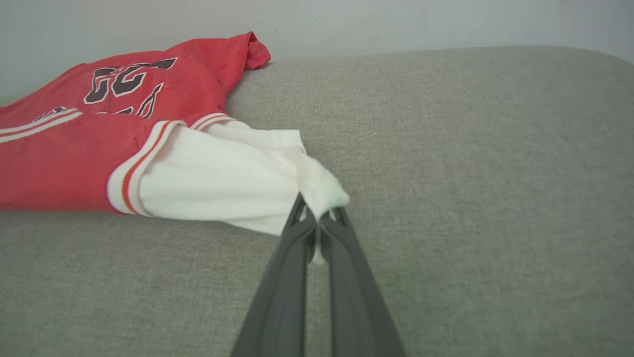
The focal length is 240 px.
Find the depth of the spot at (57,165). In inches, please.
5.4

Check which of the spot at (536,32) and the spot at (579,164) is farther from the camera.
spot at (536,32)

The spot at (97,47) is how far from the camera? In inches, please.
16.3

